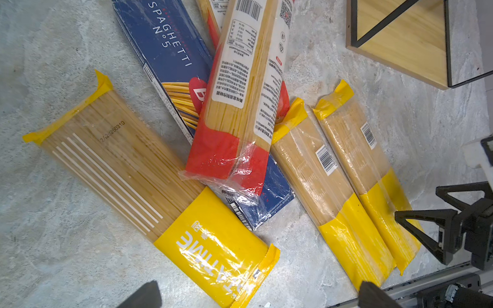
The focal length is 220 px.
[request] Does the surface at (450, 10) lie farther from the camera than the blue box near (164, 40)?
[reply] yes
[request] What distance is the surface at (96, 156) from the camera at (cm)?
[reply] Its depth is about 21.0 cm.
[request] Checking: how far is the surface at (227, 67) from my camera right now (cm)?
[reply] Estimated at 23.4 cm.
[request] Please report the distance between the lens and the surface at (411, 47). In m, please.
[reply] 0.430 m from the camera.
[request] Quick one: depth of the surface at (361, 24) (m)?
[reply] 0.382 m or so.
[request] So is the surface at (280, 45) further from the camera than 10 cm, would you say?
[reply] yes
